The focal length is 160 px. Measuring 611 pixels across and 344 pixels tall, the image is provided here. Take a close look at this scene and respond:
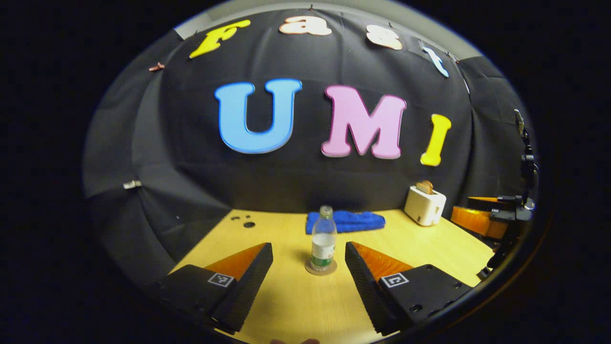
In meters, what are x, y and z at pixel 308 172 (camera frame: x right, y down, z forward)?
(0.012, -0.009, 0.617)

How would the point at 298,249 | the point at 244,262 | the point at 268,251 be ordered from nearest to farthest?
the point at 244,262 → the point at 268,251 → the point at 298,249

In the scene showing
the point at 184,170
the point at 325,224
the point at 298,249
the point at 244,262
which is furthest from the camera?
the point at 184,170

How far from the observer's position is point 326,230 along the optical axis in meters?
0.32

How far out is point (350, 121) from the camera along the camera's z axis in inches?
21.00

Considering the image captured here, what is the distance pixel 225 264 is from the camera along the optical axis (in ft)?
0.29

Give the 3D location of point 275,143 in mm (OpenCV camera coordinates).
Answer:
(-114, -130, 554)

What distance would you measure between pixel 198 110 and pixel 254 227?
0.63m

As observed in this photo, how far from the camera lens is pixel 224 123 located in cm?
51.6

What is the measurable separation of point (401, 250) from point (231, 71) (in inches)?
40.14

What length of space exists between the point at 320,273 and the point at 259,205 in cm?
45.0

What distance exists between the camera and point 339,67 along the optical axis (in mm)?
466

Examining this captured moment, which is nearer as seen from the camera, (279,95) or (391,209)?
(279,95)

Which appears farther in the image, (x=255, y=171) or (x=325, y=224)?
(x=255, y=171)

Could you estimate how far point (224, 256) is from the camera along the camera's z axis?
0.36 m

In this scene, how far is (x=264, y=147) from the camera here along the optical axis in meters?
0.56

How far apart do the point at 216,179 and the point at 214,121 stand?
29.9 cm

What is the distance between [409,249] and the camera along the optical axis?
379 mm

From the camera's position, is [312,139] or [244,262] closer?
[244,262]

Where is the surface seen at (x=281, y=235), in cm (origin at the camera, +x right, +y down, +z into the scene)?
(-9.1, 26.1, 52.3)

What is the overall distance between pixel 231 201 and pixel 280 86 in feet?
2.01

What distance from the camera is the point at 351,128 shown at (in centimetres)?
54.3

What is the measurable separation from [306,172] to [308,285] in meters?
0.46
